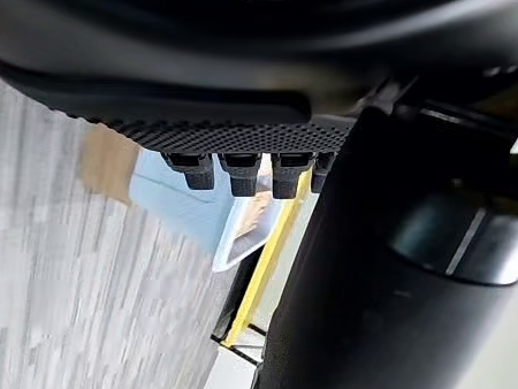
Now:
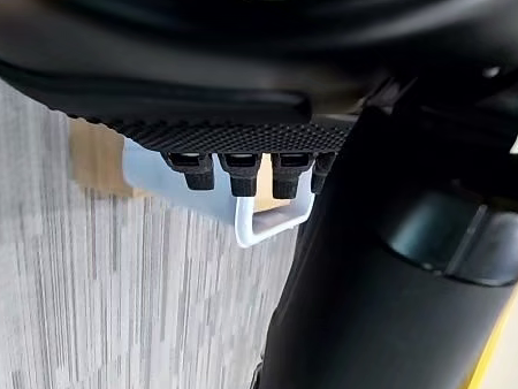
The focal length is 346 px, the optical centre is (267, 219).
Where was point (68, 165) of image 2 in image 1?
[77, 166]
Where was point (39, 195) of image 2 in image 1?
[49, 189]
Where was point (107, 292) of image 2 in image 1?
[85, 268]
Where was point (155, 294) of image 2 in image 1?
[123, 270]
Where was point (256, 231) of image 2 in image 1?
[226, 259]
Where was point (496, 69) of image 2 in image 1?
on the gripper
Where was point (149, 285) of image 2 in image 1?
[119, 264]
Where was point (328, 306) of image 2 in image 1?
on the gripper
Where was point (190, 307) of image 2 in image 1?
[149, 283]
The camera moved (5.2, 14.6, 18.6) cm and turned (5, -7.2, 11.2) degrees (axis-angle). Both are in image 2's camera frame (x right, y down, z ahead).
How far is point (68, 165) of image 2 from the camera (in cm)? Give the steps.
Same point in image 1: (77, 166)
Lens distortion: small
With the camera's turn undone = (77, 166) rotated by (-5, 7.2, -11.2) degrees = (127, 230)
Parallax in y = 230 - 165 = 65 px
Pixels from centre = 230 - 219 = 11 px
Depth = (focal length * move down - pixels from centre * move ahead) / parallax = (346 * 14.6 - 11 * 18.6) / 65 = (5051.6 - 204.6) / 65 = 4847 / 65 = 74.6 cm
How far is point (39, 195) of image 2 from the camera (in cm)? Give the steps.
Same point in image 1: (49, 189)
Lens distortion: small
With the camera's turn undone = (49, 189) rotated by (-5, 7.2, -11.2) degrees = (106, 256)
Parallax in x = 106 - 39 = 67 px
Pixels from centre = 106 - 267 = -161 px
Depth = (focal length * move right - pixels from centre * move ahead) / parallax = (346 * 5.2 - (-161) * 18.6) / 67 = (1799.2 - (-2994.6)) / 67 = 4793.8 / 67 = 71.5 cm
